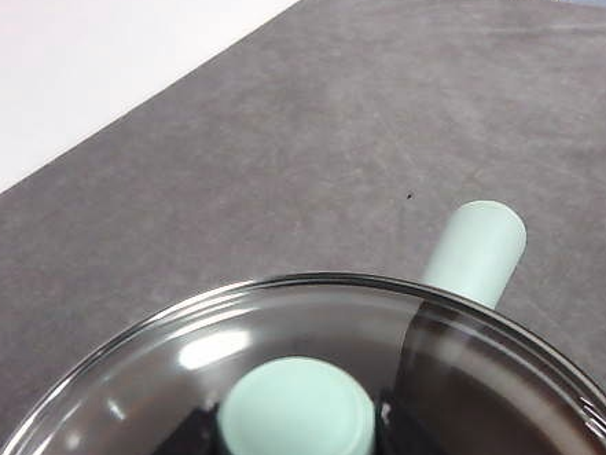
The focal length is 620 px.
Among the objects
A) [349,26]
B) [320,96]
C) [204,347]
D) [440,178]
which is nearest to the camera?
[204,347]

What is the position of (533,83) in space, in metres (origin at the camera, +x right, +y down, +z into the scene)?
(0.201, -0.125, 0.556)

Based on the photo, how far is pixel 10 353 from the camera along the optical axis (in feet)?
1.221

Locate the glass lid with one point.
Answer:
(122, 417)

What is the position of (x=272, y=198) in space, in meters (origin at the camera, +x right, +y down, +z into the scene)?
(-0.023, -0.021, 0.466)

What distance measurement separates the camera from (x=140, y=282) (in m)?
0.409

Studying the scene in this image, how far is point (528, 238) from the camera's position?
409 mm

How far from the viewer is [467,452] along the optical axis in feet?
0.562

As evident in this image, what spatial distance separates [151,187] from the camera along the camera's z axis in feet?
1.610

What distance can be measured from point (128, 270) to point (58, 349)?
0.237 ft

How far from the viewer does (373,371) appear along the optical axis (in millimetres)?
187

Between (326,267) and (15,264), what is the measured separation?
0.714ft

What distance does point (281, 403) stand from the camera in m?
0.112

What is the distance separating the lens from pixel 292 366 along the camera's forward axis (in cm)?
11.9

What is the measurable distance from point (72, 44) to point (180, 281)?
0.239m

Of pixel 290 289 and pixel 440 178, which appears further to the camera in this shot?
pixel 440 178

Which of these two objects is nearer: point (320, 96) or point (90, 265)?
point (90, 265)

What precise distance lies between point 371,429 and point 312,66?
0.550m
